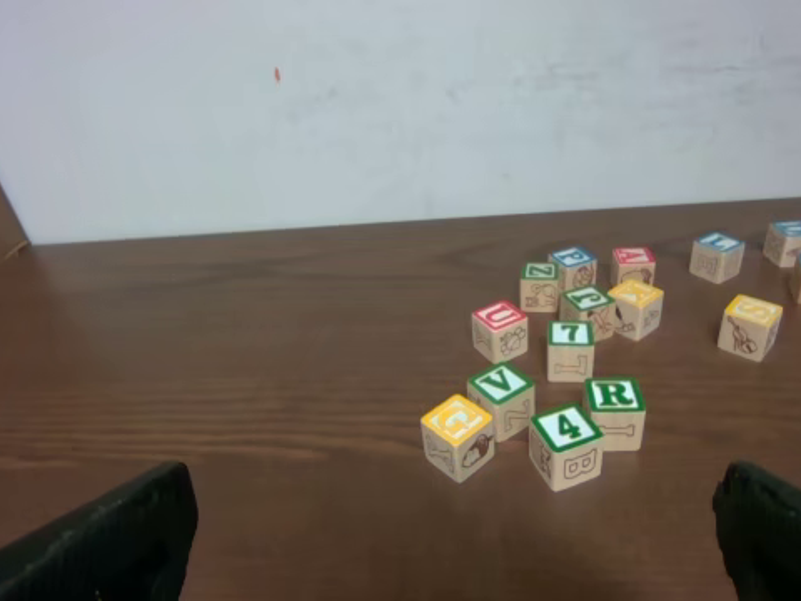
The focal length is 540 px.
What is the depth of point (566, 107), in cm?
55.6
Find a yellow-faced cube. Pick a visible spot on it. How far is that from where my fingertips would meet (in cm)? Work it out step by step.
Where the fingertips would meet: at (444, 493), depth ≈ 9.5 cm
Yellow-faced cube: at (454, 424), depth ≈ 29.6 cm
Forward = object depth - fingertip depth = 29.6 - 9.5 = 20.1 cm
Right of the fingertips ≈ 0.4 cm
Down from the fingertips ≈ 3.4 cm
Straight-line distance = sqrt(forward^2 + right^2 + down^2) = sqrt(20.1^2 + 0.4^2 + 3.4^2) = 20.4 cm
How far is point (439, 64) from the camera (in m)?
0.539
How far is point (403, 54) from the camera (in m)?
0.534
